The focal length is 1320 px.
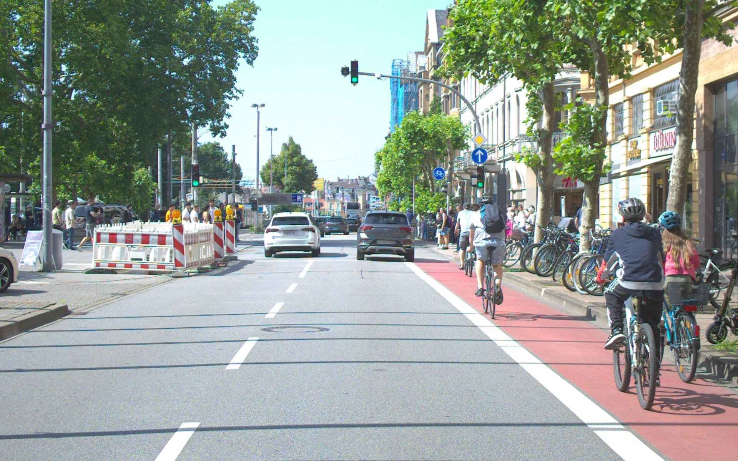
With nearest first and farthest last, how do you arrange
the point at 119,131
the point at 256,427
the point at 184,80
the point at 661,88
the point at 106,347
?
the point at 256,427, the point at 106,347, the point at 661,88, the point at 184,80, the point at 119,131

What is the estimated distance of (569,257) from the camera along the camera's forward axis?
28.6 meters

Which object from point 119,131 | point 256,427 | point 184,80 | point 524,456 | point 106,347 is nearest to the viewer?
point 524,456

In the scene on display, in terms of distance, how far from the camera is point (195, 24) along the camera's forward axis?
61.3 m

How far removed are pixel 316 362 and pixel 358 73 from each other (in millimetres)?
34833

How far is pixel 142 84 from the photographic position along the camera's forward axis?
195 feet

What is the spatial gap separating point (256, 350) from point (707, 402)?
509 cm

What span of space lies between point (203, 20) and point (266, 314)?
45.9 m

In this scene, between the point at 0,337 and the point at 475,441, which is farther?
the point at 0,337

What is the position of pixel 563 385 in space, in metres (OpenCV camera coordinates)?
(1.73, 1.39, 11.54)

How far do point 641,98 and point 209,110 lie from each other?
80.6ft

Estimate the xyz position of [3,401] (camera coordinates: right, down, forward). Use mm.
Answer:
(-2891, 1389, 10478)

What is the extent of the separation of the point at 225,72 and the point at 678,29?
43.3 metres

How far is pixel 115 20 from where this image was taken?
58.9 meters

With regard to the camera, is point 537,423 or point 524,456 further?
point 537,423

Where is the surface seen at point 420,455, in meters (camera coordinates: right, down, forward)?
(0.34, 1.42, 8.17)

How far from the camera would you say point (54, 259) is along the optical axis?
33.0m

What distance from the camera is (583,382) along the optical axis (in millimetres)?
11836

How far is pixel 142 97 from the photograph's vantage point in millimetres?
59355

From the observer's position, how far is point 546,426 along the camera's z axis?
9.22m

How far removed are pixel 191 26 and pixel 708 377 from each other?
1997 inches

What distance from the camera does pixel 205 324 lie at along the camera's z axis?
56.6 ft
